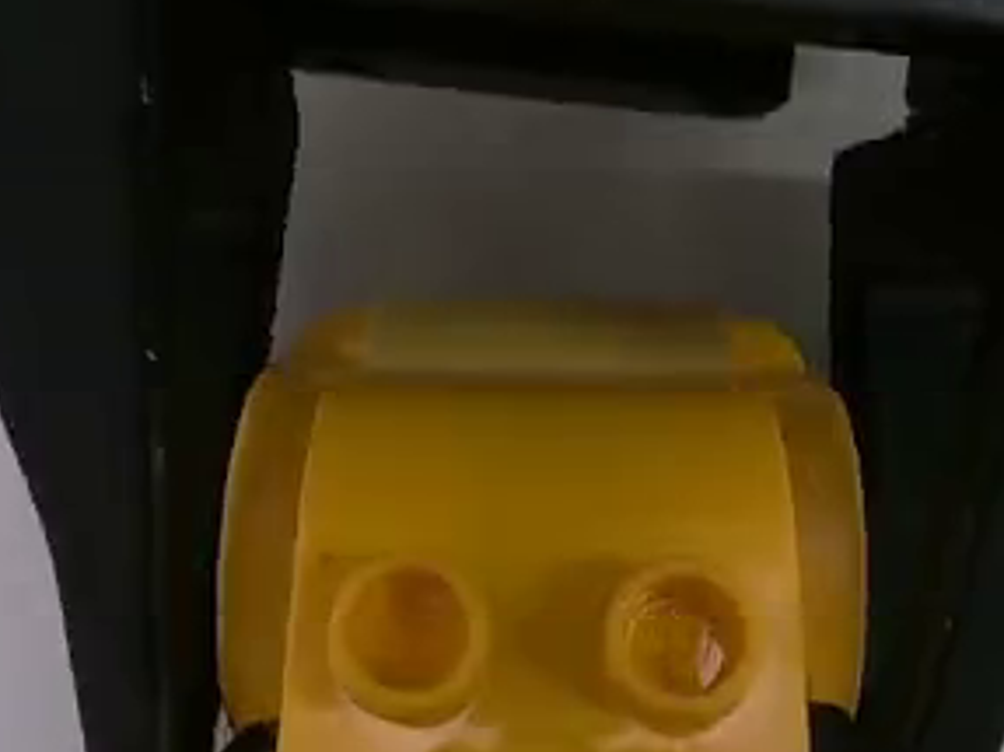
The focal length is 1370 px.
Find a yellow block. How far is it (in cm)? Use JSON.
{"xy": [543, 585], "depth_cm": 8.5}
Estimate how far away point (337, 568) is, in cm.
8.6
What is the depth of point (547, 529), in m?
0.087
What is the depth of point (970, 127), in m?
0.100
